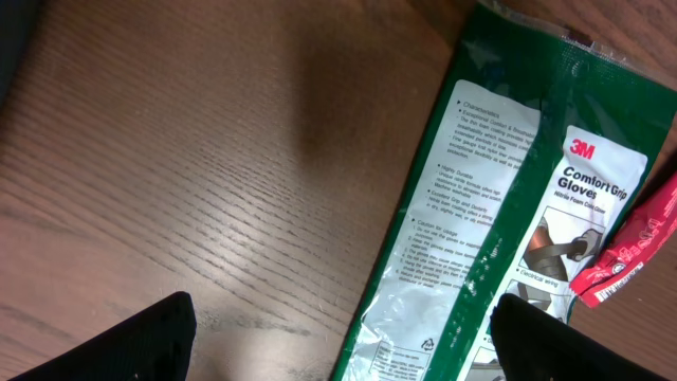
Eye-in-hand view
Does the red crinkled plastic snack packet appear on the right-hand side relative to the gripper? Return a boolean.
True
